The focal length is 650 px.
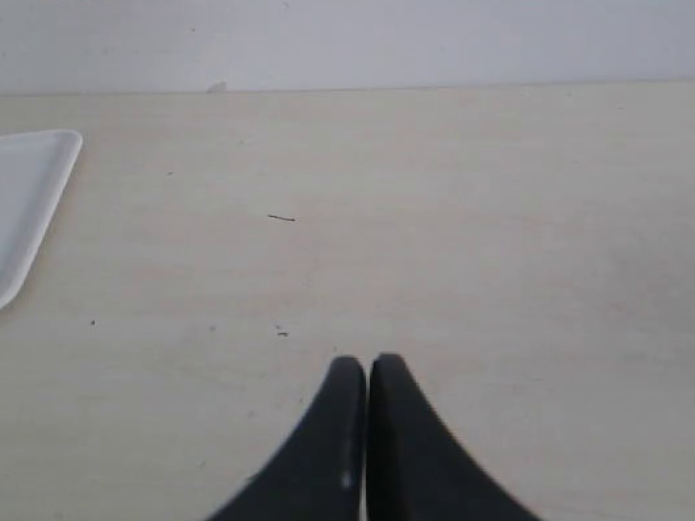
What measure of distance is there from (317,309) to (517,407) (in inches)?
5.32

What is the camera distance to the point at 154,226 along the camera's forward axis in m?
0.49

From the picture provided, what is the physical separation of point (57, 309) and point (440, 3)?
0.42 m

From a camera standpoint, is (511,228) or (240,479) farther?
(511,228)

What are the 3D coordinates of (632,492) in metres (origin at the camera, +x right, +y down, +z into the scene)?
(0.128, 0.104, 0.294)

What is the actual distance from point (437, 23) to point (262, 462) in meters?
0.45

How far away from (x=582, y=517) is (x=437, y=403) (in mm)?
86

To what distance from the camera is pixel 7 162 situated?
1.959 feet

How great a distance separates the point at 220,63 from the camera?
0.67 m

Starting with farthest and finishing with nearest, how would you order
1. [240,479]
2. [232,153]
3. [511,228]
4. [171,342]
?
[232,153] > [511,228] > [171,342] > [240,479]

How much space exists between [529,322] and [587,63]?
14.02 inches

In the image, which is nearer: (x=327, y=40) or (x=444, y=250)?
(x=444, y=250)

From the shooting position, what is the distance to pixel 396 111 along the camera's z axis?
0.62m

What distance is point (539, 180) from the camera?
0.50m

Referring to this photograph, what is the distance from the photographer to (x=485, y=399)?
341 mm

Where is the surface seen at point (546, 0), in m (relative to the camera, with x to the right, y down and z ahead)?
(0.184, -0.240, 0.587)

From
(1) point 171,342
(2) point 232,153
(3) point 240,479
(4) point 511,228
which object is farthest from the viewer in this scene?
(2) point 232,153

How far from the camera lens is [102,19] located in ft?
2.13

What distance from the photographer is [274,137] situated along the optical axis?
0.60 metres

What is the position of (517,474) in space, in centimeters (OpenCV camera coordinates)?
(7.9, 9.9, 30.6)

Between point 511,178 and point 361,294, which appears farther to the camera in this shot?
point 511,178

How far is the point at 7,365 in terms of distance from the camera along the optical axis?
15.48 inches

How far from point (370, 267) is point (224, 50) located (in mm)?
343
